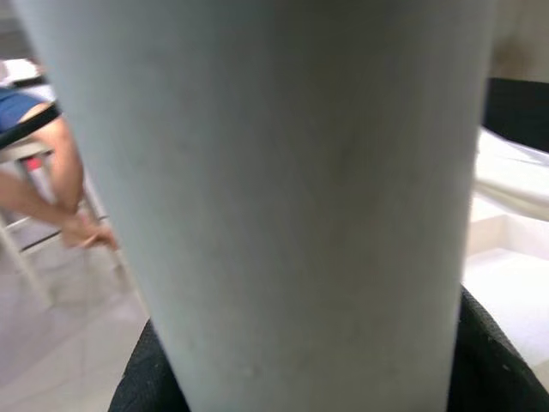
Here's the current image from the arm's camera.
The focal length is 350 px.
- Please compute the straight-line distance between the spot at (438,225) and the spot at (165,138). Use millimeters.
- Approximately 39 mm.
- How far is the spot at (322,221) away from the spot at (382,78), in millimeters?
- 19 mm
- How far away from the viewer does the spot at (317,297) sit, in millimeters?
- Depth: 50 mm.
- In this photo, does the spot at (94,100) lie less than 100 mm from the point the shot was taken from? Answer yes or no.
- Yes
